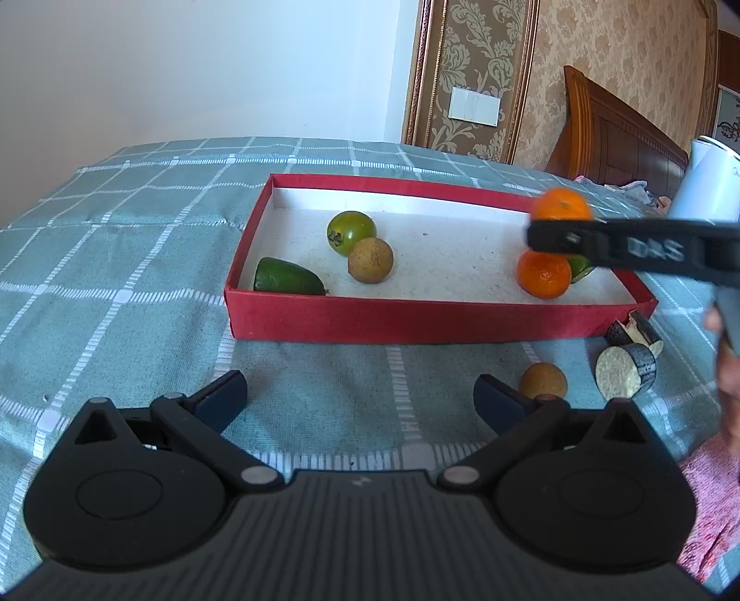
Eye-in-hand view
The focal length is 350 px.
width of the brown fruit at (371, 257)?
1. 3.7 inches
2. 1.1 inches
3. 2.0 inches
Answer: 2
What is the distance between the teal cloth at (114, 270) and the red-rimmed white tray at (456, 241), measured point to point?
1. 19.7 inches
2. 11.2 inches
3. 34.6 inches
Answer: 2
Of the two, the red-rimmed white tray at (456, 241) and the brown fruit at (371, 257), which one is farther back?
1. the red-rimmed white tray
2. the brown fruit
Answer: 1
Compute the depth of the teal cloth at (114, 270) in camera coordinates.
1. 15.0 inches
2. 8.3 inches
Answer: 2
